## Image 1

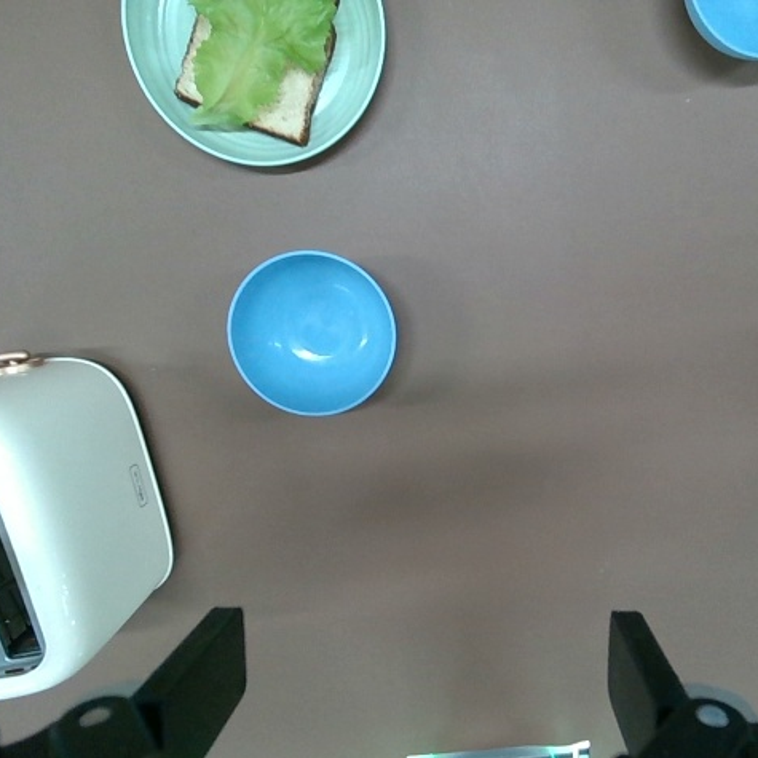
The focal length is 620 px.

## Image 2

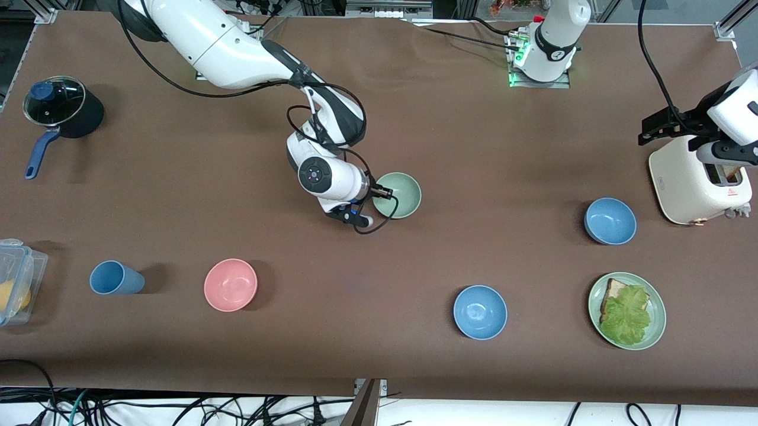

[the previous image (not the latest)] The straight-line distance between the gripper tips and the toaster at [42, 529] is 14.6 in.
